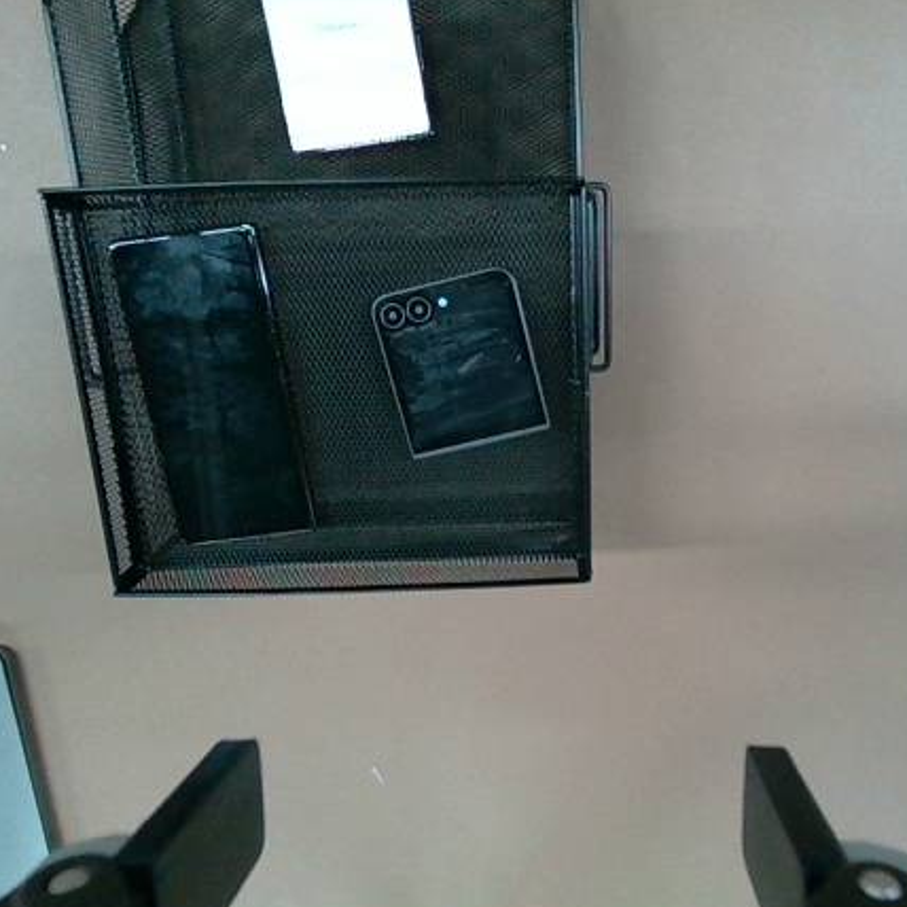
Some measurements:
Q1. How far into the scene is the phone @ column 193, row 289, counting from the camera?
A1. 40.6 centimeters.

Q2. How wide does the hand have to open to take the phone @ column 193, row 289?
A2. 7.6 centimeters.

